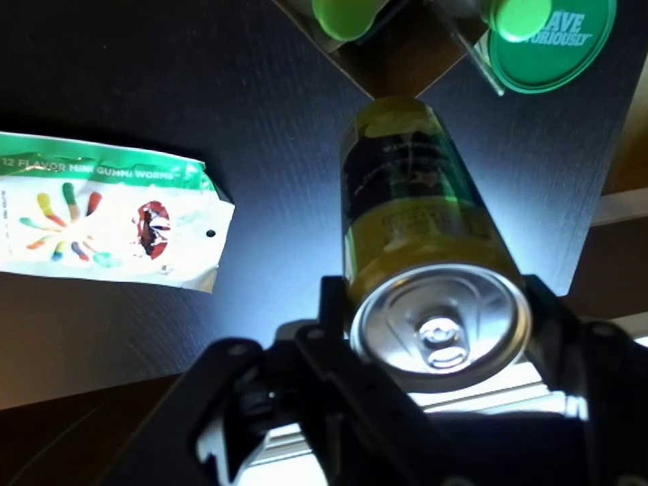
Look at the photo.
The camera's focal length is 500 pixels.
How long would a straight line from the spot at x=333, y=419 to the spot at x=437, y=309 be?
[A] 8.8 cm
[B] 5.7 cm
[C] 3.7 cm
[B]
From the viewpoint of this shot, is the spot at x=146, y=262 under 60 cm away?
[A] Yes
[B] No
[A]
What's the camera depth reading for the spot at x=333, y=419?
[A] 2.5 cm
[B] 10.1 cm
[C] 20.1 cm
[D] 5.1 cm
[B]
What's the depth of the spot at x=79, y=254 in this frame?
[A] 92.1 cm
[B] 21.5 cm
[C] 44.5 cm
[C]
